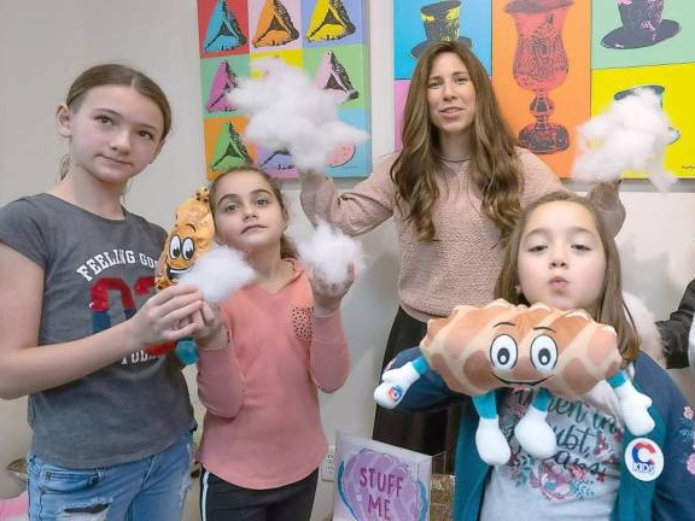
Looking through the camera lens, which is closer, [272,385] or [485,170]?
[272,385]

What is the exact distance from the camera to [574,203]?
1009mm

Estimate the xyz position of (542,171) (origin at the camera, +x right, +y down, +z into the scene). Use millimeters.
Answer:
(494, -225, 1692)

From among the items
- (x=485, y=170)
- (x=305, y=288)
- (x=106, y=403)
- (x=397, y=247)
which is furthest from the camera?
(x=397, y=247)

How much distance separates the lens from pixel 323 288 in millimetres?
1164

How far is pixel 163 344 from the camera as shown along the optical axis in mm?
1202

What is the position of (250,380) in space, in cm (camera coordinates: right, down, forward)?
(-19, 24, 131)

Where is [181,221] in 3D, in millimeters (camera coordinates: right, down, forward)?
(-271, -64, 1093)

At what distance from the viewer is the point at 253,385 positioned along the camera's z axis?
1.31 meters

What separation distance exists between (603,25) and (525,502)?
1.32 meters

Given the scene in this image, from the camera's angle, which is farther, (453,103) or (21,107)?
(21,107)

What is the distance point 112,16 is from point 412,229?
148cm

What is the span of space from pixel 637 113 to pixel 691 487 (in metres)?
0.76

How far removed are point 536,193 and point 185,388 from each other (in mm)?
958

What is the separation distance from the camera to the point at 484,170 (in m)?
1.67

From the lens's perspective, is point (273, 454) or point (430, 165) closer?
point (273, 454)

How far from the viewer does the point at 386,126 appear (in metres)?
2.05

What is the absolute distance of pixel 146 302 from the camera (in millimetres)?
1118

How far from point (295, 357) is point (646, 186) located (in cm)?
109

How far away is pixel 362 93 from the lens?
203 centimetres

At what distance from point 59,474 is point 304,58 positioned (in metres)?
1.44

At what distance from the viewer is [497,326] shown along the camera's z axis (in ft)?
2.81

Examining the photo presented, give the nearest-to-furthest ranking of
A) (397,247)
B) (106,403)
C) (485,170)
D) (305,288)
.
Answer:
(106,403)
(305,288)
(485,170)
(397,247)
